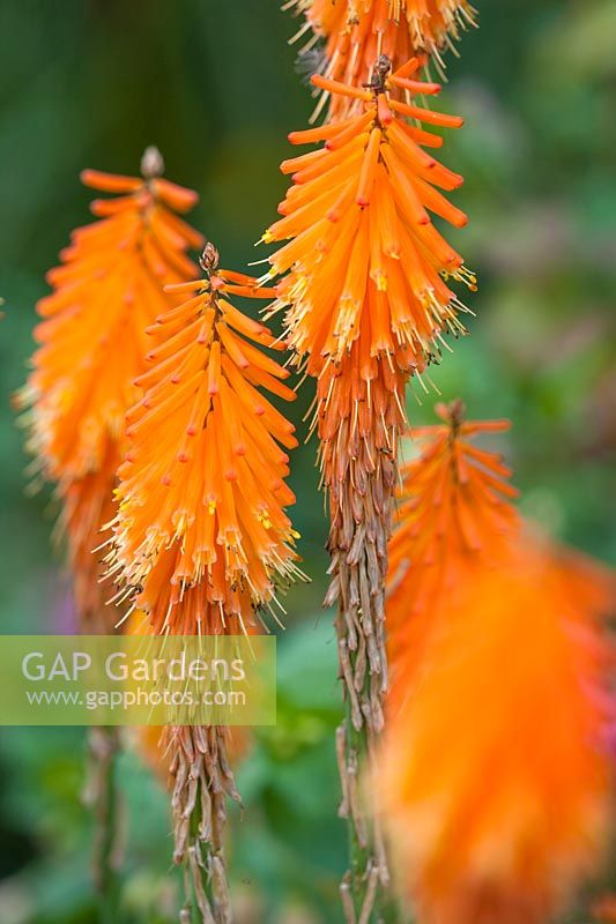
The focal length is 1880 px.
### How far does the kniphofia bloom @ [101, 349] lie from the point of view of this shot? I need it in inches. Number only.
21.3

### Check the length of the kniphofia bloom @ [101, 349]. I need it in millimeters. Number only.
135

